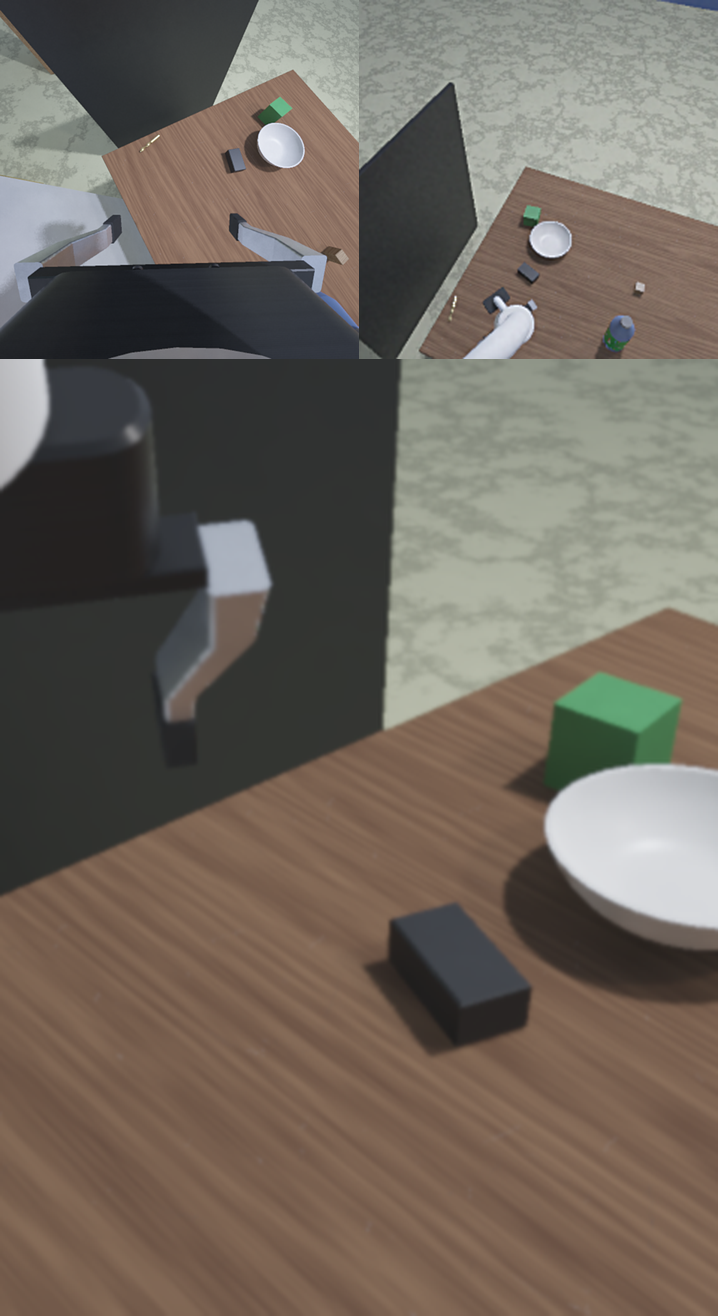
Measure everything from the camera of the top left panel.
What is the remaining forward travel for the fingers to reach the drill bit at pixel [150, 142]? 10.7 inches
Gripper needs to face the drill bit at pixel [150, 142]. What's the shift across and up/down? left 3.0 inches and up 4.5 inches
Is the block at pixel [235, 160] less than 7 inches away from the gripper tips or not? no
